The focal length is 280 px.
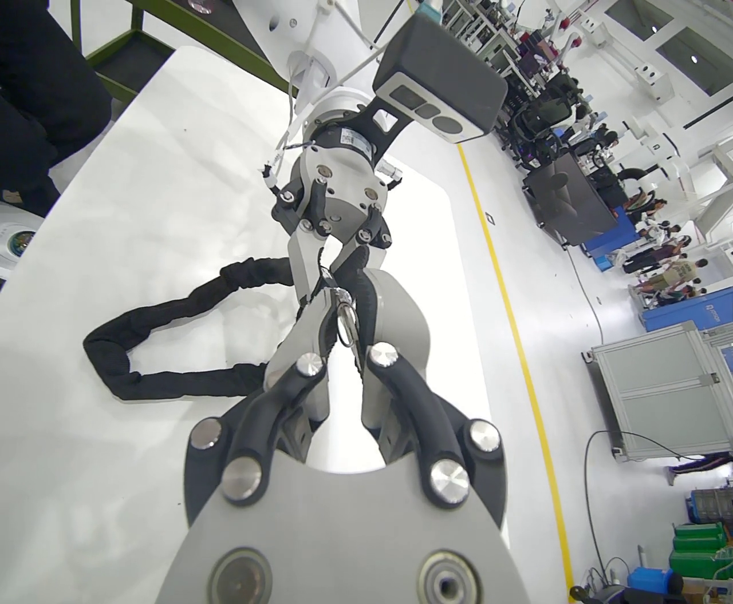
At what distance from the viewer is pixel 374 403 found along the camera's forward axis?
0.088 metres

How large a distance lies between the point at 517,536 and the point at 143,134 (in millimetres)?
1912

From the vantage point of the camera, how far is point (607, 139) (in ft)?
9.237

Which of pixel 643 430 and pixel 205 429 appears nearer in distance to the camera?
pixel 205 429

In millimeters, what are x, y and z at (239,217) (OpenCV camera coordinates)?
(-147, -92, 343)

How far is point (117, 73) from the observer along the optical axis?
2.468 feet

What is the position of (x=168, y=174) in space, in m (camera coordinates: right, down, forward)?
(-0.220, -0.137, 0.316)

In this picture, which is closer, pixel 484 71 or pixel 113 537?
pixel 484 71

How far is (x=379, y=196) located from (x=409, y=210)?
0.350 m

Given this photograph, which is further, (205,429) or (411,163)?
(411,163)

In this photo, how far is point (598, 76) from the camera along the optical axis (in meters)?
4.268

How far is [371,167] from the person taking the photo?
0.231m

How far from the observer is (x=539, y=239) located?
9.508 ft

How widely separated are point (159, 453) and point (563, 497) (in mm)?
2194

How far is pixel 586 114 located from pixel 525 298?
9.865ft

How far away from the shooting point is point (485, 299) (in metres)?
1.810

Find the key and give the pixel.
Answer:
(345, 321)

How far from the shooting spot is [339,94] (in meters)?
0.234
